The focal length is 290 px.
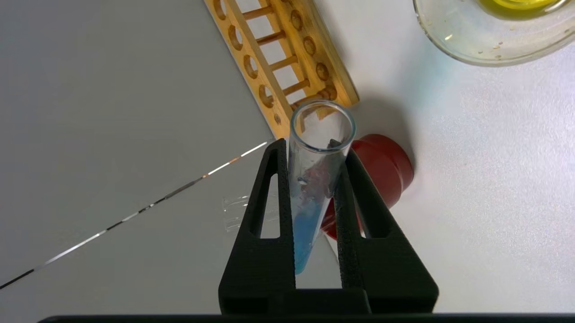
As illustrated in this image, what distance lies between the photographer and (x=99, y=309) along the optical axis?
36.3 cm

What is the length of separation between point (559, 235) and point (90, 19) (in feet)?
1.821

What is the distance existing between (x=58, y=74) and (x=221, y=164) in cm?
24.1

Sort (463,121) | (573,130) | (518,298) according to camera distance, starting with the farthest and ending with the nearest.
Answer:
1. (518,298)
2. (463,121)
3. (573,130)

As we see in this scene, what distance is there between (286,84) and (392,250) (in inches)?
13.53

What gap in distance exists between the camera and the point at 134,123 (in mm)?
403

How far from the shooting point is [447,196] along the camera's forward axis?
269mm

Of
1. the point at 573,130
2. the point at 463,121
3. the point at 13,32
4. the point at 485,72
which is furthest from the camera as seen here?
the point at 13,32

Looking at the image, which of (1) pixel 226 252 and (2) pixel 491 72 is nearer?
(2) pixel 491 72

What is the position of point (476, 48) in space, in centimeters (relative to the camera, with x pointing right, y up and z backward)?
(11.3, 6.5, -16.9)

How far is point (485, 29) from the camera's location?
7.07 inches

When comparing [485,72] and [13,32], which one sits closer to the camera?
[485,72]

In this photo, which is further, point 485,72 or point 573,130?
point 485,72

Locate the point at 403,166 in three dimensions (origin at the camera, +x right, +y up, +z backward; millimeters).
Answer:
(115, -7, -279)

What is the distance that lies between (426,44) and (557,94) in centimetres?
8.7

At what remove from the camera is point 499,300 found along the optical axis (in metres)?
0.279

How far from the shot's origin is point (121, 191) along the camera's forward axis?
0.388 m

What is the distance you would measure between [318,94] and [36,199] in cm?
35.7

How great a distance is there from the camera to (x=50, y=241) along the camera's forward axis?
13.73 inches

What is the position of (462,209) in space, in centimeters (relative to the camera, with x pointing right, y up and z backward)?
(16.3, -4.6, -26.4)

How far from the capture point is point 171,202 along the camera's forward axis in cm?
41.5

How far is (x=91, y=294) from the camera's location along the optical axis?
0.362m

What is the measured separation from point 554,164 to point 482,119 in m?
0.051
